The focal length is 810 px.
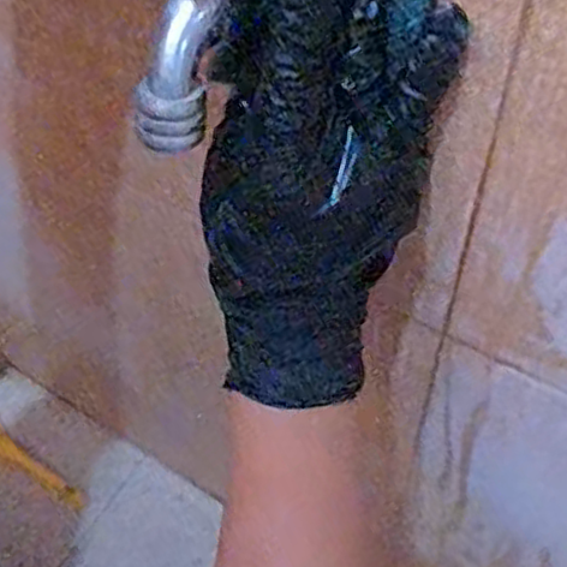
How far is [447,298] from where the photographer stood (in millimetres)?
371

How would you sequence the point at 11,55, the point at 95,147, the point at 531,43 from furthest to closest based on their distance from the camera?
the point at 95,147
the point at 11,55
the point at 531,43

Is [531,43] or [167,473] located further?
[167,473]

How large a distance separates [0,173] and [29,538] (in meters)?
0.364

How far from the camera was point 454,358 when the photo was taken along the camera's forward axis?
15.81 inches

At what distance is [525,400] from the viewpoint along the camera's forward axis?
15.47 inches

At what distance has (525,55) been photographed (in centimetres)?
26.2

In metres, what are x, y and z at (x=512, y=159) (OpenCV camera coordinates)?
(0.080, -0.044, 0.293)

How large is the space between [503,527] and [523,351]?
18.6 cm

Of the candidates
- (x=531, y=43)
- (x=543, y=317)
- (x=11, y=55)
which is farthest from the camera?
(x=11, y=55)

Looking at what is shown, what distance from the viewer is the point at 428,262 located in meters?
0.360

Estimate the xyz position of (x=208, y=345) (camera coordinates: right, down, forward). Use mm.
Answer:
(-79, 65, 844)

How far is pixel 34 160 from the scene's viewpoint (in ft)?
2.501

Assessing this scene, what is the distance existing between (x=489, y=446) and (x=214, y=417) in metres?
0.433

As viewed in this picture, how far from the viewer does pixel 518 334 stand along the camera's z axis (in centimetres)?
36.3

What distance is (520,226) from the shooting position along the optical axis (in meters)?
0.315

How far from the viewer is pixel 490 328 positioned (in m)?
0.371

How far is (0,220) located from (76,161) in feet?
0.299

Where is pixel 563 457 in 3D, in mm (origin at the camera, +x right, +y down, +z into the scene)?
(140, 87, 410)

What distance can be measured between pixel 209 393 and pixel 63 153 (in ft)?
0.921

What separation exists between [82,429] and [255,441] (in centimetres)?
19.0

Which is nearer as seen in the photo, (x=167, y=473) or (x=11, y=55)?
(x=11, y=55)
